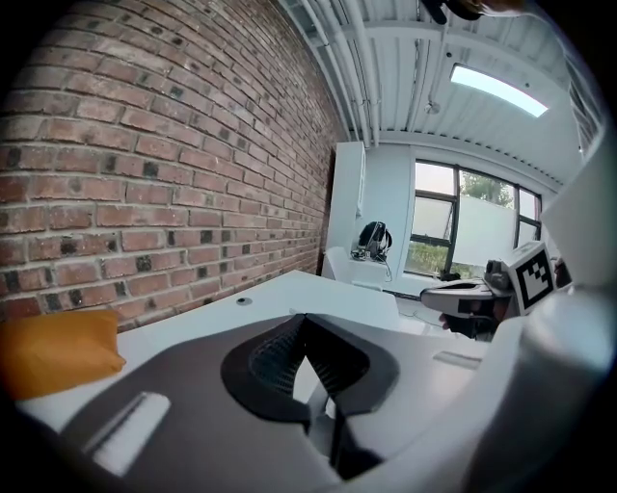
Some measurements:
From the lens, pixel (332,128) is about 1.27 m away.
Relative to the camera, pixel (408,195) is deeper than pixel (368,318) by 1.60 m.
The depth of pixel (327,179) is 1.34 m.
Comparing how far pixel (312,157) and pixel (330,119) are from the camera, the nearer is pixel (312,157).
